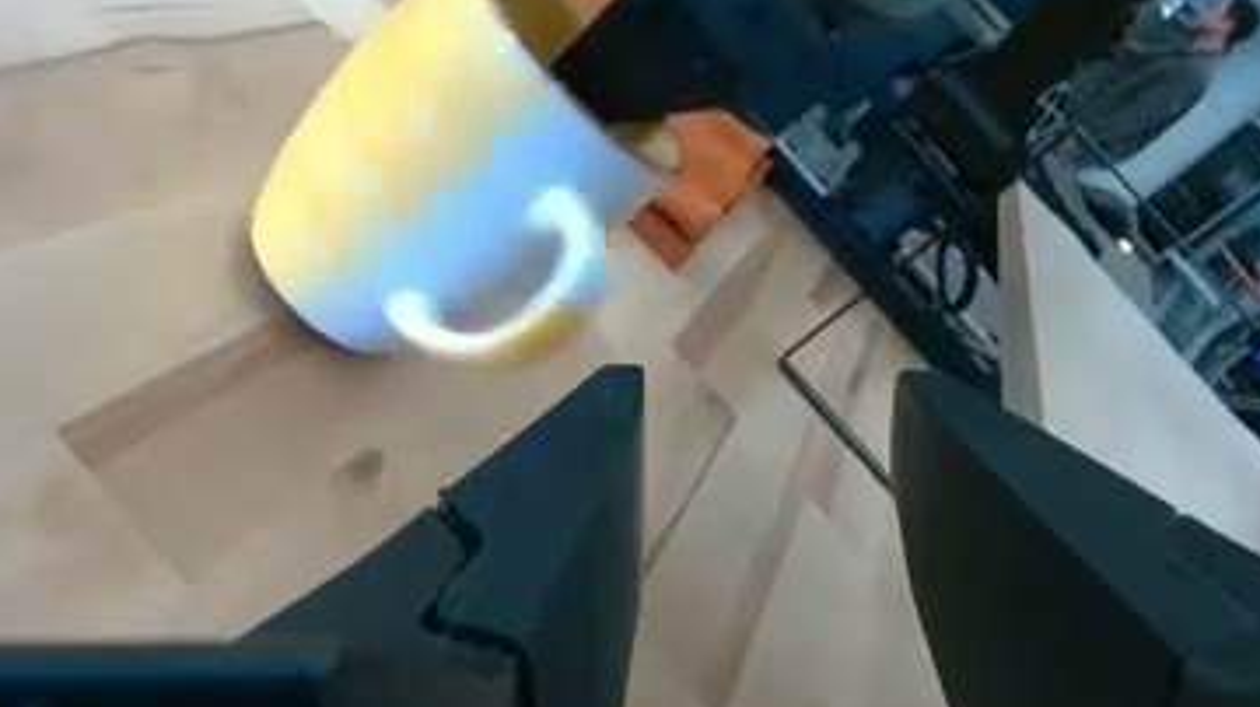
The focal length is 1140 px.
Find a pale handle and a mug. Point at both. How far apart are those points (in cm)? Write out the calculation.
Pale handle: pixel (540, 327), depth ~ 30.5 cm
Mug: pixel (446, 190), depth ~ 28.9 cm
Offset across the image ~ 4.3 cm
Depth offset = 30.5 - 28.9 = 1.6 cm
Distance = sqrt(offset across the image**2 + depth offset**2) = sqrt(4.3**2 + 1.6**2) = 4.6 cm
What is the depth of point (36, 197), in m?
0.29
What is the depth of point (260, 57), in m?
0.40
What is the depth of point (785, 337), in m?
0.59
